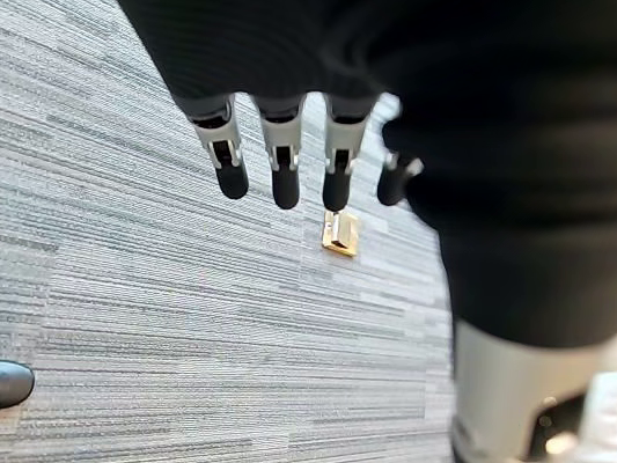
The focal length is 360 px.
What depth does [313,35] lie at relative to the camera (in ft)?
0.24

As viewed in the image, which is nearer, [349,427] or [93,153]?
[93,153]

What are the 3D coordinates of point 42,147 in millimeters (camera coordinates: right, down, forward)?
(-387, -120, 582)

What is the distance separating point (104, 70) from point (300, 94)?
680 mm

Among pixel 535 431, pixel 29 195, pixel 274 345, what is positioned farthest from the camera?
pixel 274 345

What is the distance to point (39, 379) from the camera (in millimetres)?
521

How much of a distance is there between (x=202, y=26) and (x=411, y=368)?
101.1 cm

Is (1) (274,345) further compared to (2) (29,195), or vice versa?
(1) (274,345)

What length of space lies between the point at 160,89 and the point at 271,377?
1.883ft

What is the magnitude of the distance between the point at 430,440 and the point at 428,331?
11.77 inches

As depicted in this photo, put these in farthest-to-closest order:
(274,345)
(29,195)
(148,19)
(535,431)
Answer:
(274,345)
(29,195)
(148,19)
(535,431)

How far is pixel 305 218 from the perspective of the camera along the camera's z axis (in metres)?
0.83

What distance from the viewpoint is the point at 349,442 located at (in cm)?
79.2

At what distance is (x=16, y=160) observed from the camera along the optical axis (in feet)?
1.84

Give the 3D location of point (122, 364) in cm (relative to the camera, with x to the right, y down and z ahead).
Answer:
(-28.9, 20.9, 58.1)

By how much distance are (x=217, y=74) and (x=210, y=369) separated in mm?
649

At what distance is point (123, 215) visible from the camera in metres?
0.62

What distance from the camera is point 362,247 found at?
2.988 ft

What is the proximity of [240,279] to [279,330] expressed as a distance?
0.14 meters

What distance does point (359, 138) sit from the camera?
0.497 ft

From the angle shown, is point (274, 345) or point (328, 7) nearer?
point (328, 7)

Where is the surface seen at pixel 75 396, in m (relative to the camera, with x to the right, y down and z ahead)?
(-0.335, 0.240, 0.540)

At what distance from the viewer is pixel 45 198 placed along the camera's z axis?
57.1cm
